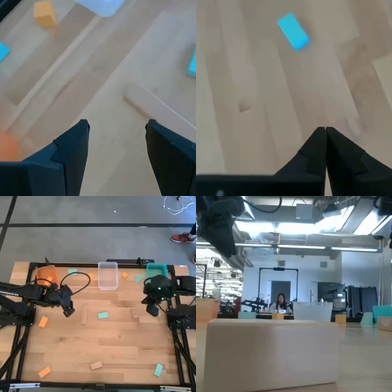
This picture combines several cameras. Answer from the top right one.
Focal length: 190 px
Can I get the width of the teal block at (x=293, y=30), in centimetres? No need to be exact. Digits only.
3
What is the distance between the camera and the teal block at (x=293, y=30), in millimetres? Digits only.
319
